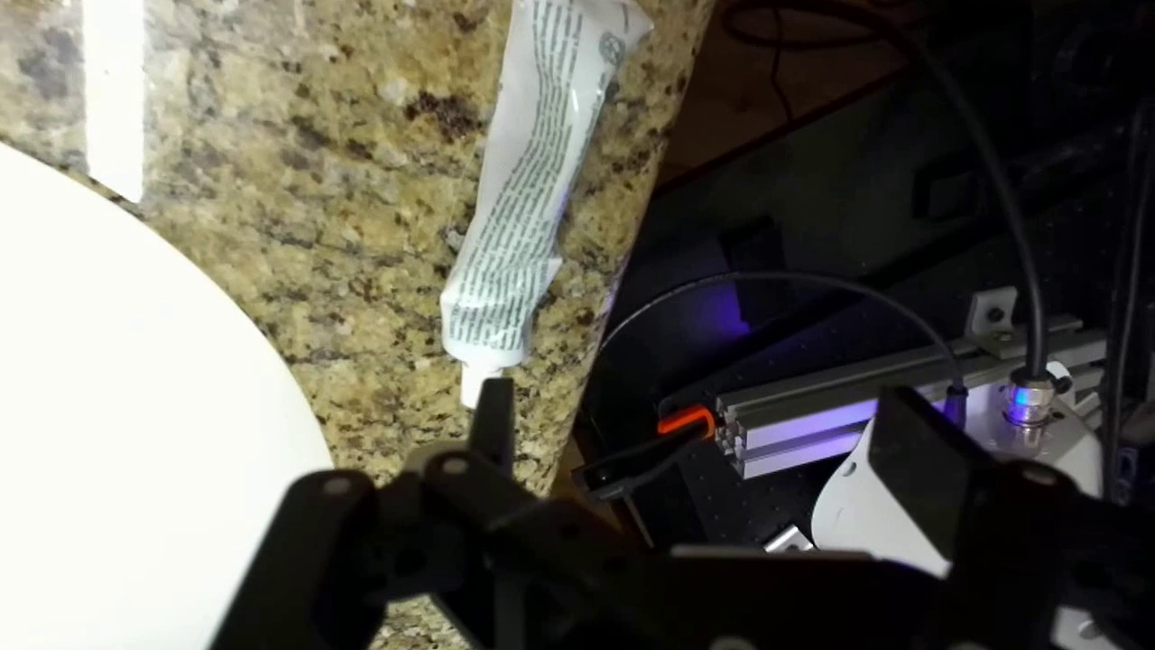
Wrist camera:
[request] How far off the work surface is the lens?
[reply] about 0.246 metres
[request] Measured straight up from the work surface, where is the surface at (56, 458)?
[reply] about 0.000 metres
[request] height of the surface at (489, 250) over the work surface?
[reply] about 0.031 metres
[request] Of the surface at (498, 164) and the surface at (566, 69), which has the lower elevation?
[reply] the surface at (498, 164)
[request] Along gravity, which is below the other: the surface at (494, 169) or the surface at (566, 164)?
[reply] the surface at (494, 169)
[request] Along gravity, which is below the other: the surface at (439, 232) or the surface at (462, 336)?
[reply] the surface at (439, 232)
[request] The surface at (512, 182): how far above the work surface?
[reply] about 0.029 metres
